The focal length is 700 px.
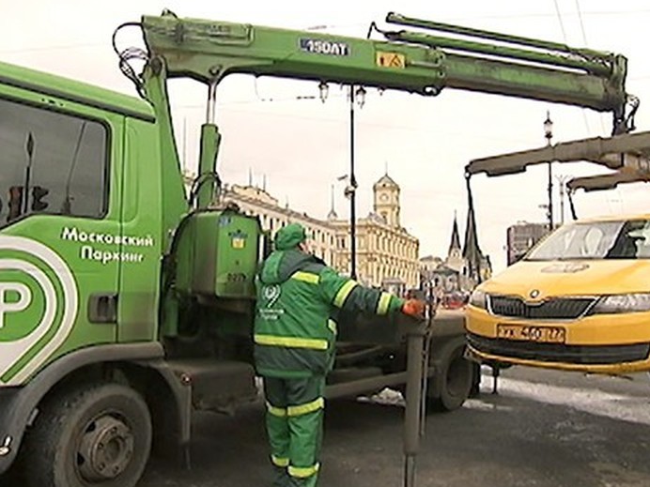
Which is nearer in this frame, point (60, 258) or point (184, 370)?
point (60, 258)

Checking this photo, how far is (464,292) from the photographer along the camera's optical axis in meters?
9.05

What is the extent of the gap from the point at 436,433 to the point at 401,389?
650 mm

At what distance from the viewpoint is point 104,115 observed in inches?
174

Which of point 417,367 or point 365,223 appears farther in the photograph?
point 365,223

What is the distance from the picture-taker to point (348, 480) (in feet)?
16.7

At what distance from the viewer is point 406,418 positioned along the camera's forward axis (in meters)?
4.60

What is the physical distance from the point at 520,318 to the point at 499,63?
288cm

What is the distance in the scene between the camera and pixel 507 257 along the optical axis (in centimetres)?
1238

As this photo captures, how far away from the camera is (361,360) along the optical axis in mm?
6590

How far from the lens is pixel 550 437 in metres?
6.58

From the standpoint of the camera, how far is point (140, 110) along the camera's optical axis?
15.3ft

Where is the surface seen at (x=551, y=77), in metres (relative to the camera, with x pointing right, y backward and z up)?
(2.44, -7.54, 1.79)

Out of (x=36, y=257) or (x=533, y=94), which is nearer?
(x=36, y=257)

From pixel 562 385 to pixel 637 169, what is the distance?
3950mm

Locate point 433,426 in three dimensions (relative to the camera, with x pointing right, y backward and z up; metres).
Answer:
(1.09, -6.96, -1.84)

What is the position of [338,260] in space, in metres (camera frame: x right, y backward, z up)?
(0.23, -11.56, -0.28)

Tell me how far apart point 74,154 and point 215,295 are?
4.40ft

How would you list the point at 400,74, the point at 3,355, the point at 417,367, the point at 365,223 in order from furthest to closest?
the point at 365,223 → the point at 400,74 → the point at 417,367 → the point at 3,355

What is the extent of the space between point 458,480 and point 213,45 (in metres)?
3.98

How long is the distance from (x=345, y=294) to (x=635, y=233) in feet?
12.1

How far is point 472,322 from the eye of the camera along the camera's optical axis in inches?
249

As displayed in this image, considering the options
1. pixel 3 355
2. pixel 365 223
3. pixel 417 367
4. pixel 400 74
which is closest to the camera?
pixel 3 355
